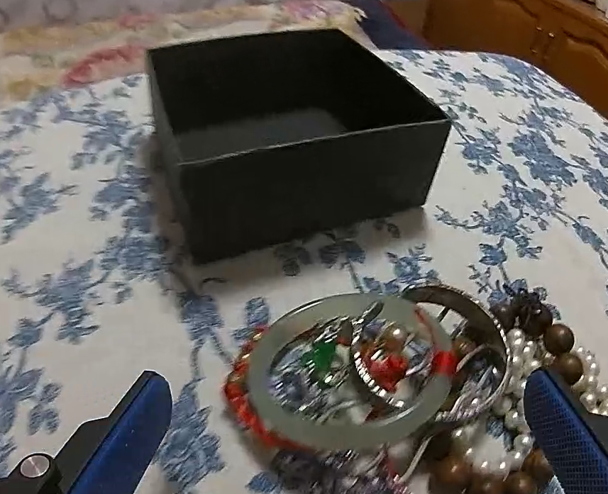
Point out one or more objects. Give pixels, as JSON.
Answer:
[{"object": "silver bangle", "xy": [486, 329]}, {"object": "pale green bangle", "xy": [349, 378]}, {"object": "open black box", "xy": [292, 137]}]

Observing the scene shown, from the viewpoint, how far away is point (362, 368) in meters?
0.138

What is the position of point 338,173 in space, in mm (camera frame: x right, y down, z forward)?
(15, -32, 188)

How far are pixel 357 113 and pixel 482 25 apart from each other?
5.176 feet

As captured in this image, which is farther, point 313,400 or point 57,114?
point 57,114

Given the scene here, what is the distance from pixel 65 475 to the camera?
0.225 feet

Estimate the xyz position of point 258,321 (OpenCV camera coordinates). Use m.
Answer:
(-0.019, 0.031, 0.179)

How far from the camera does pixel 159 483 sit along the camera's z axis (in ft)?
0.425

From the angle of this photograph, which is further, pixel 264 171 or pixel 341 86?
pixel 341 86

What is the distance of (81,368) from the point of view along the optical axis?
15.6 cm

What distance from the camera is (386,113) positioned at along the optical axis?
0.239 meters

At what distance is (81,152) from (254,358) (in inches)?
7.41

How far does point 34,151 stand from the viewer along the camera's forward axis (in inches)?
9.85

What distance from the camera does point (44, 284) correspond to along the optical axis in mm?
181

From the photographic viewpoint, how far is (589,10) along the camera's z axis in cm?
110.6

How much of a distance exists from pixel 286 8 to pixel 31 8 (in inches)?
48.53

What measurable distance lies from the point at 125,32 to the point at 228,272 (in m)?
1.214

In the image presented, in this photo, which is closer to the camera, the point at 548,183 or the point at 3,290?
the point at 3,290
